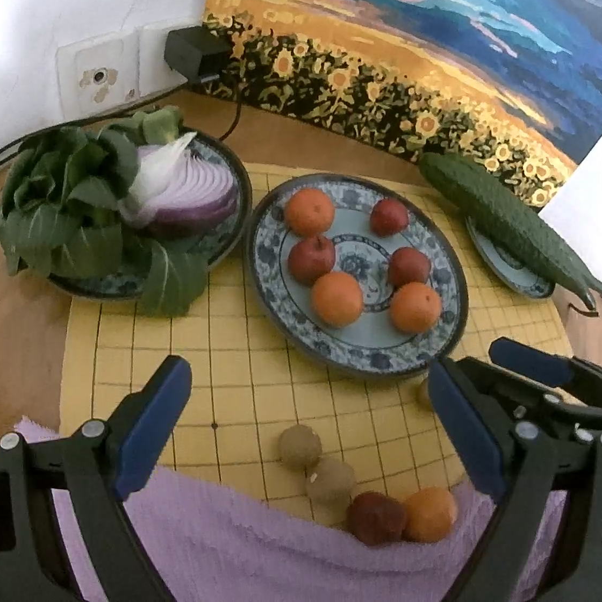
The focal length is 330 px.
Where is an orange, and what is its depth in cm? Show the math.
Location: (337, 294)
Opposite edges: (322, 276), (353, 322)
Apparent size = √((353 - 322)² + (322 - 276)²) = 55 px
Real size ≈ 3.3 cm
Distance from the camera = focal length × real size / apparent size = 330 × 3.3 / 55 = 19.8 cm
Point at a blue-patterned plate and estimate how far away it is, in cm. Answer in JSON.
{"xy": [122, 285], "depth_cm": 17.8}
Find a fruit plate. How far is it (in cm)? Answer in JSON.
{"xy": [510, 270], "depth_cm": 30.5}
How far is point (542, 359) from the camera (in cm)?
15.6
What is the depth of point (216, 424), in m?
0.161
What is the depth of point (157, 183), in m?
0.171
